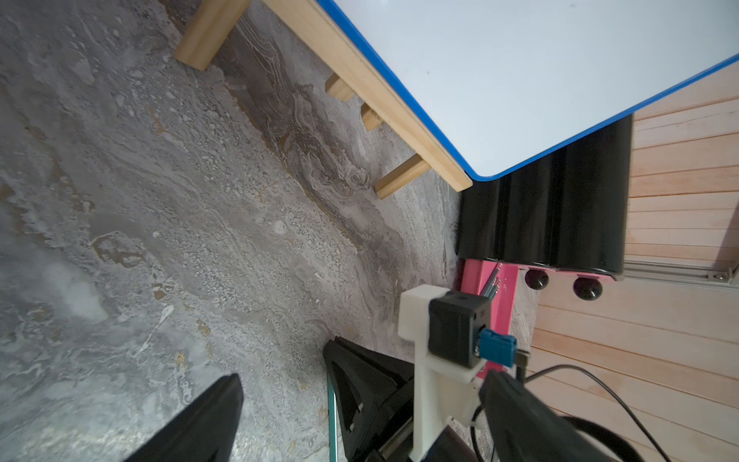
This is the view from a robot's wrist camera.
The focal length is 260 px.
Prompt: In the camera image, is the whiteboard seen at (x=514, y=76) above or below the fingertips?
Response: above

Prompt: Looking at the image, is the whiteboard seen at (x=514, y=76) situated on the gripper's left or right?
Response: right

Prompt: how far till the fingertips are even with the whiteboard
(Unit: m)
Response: 0.109 metres

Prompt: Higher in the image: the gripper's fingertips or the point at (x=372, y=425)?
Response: the gripper's fingertips

